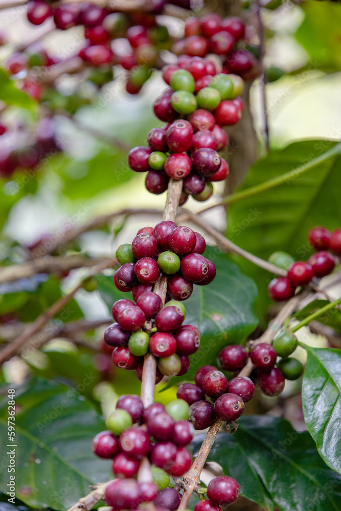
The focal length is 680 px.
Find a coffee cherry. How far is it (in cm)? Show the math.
Pixel: (223, 490)
Edge pixels: (207, 492), (239, 488)
Apparent size = sqrt((239 - 207)**2 + (492 - 488)**2) = 32 px
Physical size ~ 1.4 cm
Distance from the camera = focal length * physical size / apparent size = 680 * 1.4 / 32 = 29.7 cm
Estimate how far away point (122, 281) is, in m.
0.31
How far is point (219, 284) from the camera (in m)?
0.41
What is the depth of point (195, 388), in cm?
32.8
